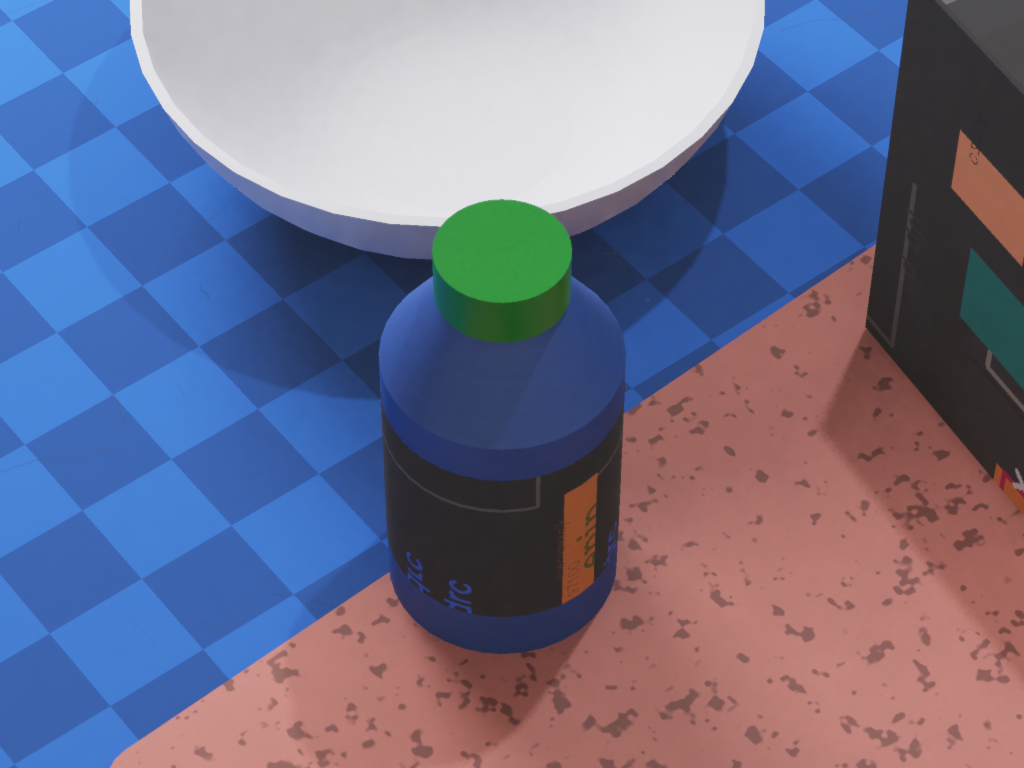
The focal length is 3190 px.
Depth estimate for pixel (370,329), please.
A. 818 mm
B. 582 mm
A
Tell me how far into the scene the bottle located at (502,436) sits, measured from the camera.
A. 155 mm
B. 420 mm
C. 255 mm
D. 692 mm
D
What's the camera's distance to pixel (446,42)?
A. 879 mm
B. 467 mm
A
